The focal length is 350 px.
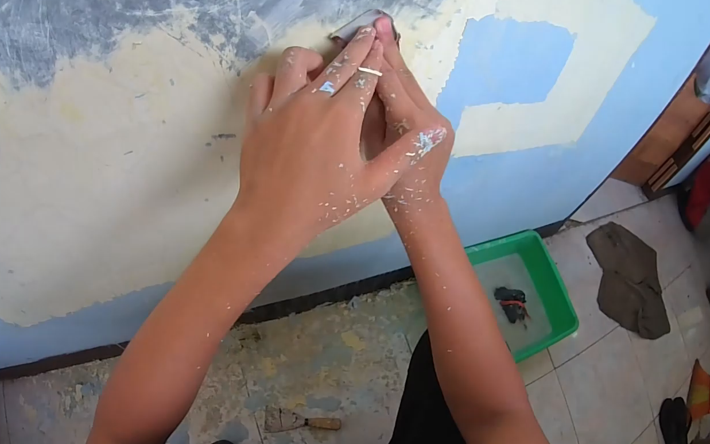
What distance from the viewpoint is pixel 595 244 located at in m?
1.144

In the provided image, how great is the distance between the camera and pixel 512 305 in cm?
88.3

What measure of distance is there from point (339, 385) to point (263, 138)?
0.686 meters

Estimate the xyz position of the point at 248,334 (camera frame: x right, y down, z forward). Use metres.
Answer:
(-0.255, 0.267, 0.784)

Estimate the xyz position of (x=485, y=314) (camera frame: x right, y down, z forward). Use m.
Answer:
(0.129, 0.088, 0.321)

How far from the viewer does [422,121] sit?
27.5 cm

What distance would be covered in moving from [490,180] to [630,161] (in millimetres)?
1309

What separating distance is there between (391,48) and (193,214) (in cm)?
29.5

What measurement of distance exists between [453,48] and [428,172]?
13.8 centimetres

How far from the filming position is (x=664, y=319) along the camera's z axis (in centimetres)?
103.9

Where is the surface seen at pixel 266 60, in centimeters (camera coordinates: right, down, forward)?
(-7.1, -13.5, 26.5)

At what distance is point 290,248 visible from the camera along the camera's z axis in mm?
235

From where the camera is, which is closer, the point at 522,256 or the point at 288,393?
the point at 288,393

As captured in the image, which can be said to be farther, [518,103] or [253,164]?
[518,103]

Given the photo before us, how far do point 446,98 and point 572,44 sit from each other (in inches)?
7.80

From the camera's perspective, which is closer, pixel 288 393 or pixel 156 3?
pixel 156 3

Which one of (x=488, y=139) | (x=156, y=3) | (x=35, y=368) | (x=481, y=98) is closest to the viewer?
(x=156, y=3)

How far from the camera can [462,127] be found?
1.437 feet

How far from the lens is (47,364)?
0.614 metres

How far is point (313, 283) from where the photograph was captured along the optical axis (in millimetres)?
761

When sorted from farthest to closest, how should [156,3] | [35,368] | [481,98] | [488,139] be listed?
[35,368], [488,139], [481,98], [156,3]

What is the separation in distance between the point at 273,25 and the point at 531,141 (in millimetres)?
450

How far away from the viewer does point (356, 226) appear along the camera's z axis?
0.616m
